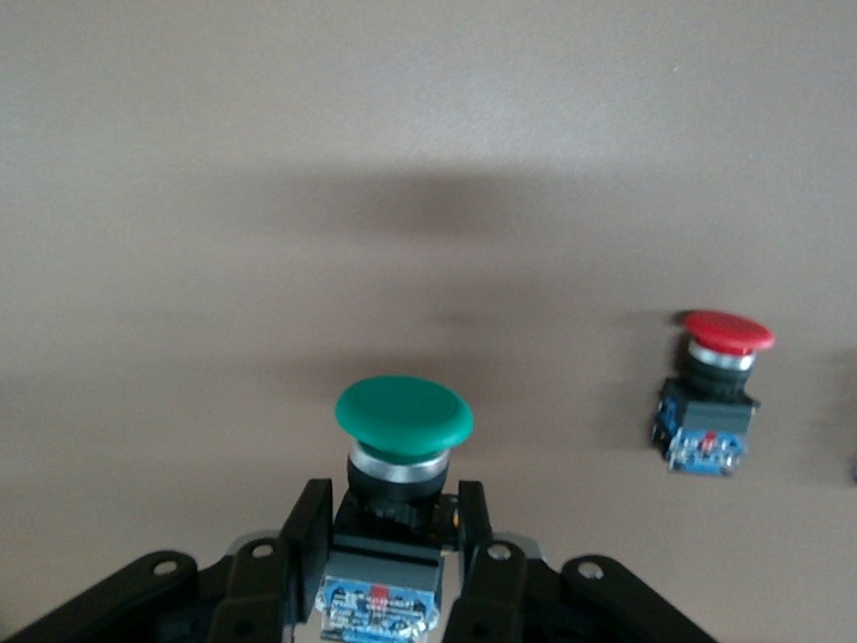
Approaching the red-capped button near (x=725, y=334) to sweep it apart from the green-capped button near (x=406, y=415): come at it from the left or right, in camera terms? left
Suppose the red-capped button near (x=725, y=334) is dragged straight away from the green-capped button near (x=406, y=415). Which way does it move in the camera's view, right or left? right
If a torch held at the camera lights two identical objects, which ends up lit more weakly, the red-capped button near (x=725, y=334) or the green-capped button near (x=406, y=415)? the red-capped button
